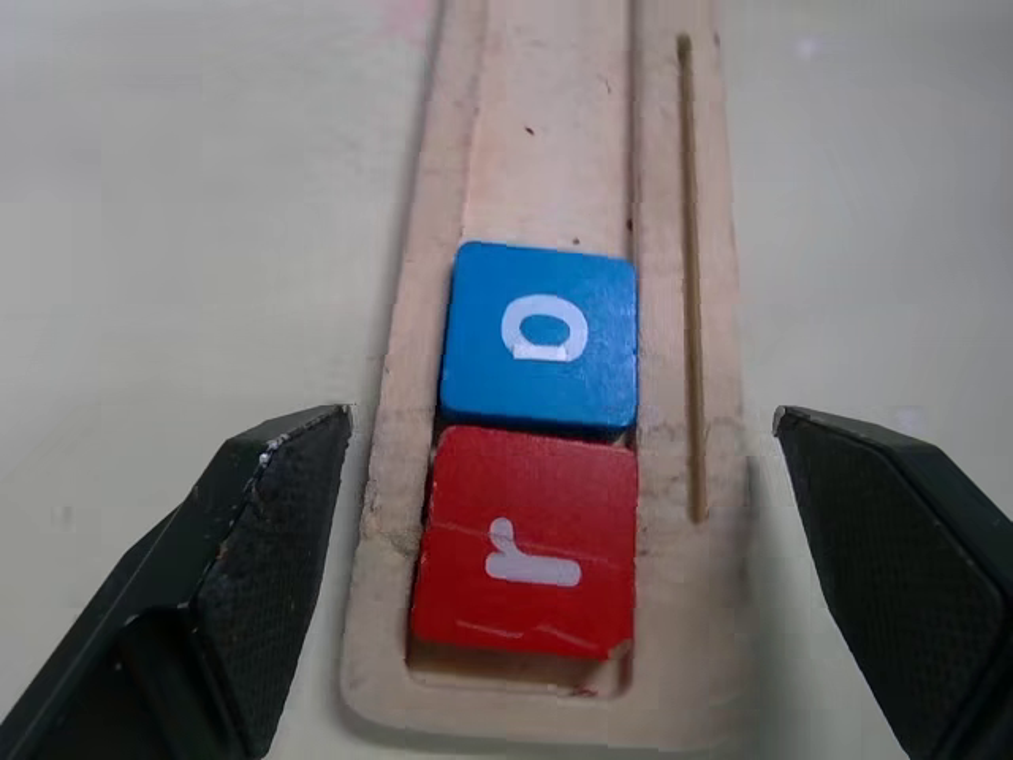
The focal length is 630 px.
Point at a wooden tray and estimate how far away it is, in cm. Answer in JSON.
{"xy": [538, 95], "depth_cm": 12.7}
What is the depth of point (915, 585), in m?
0.068
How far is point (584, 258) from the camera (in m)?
0.107
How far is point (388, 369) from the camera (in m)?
0.101
